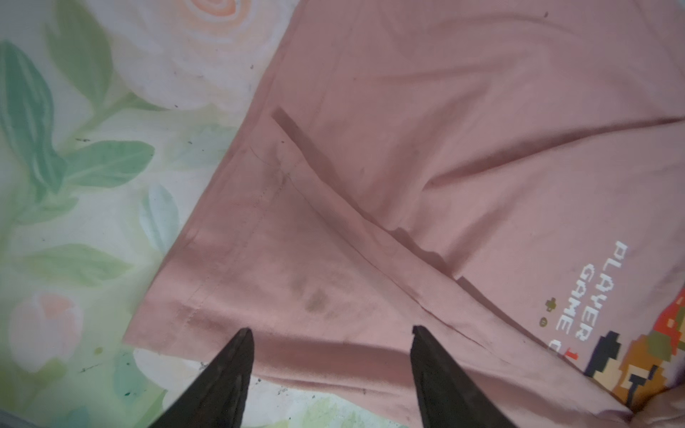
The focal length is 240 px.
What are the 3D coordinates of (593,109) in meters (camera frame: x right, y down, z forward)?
(0.185, -0.064, 0.170)

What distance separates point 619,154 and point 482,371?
18.2 cm

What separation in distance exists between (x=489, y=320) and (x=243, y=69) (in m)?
0.222

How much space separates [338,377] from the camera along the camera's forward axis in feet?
0.473

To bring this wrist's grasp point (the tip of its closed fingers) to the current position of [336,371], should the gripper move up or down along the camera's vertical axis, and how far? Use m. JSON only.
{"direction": "down", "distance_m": 0.043}

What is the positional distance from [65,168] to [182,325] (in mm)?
95

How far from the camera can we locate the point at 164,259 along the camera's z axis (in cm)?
13.1

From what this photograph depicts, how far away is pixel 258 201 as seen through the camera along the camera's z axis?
5.47 inches

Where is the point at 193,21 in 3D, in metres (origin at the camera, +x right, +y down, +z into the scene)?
(-0.072, -0.089, 0.123)

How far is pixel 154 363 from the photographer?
5.55 inches

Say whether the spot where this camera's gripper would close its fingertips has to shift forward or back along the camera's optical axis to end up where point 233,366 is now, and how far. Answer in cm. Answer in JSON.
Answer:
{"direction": "back", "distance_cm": 1.7}

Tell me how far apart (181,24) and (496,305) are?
25.4 centimetres

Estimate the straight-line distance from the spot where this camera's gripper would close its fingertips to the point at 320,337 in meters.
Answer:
0.068

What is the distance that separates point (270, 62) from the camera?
0.131 metres

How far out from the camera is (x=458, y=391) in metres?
0.064

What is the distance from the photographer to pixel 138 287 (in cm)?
13.4

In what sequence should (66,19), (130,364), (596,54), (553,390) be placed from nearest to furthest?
(66,19) < (130,364) < (596,54) < (553,390)

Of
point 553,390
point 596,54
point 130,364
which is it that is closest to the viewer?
point 130,364

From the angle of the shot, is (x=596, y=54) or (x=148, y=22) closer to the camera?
(x=148, y=22)

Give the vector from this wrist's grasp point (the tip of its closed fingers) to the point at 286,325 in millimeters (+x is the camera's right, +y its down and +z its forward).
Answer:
(-29, 19, 57)

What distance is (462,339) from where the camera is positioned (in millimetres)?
173

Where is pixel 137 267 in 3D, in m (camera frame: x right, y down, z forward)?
(-0.108, 0.032, 0.133)

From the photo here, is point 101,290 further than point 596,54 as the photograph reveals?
No

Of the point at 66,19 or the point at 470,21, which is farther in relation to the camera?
the point at 470,21

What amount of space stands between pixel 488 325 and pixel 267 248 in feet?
0.546

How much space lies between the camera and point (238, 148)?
0.134 meters

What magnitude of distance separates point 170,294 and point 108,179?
0.065m
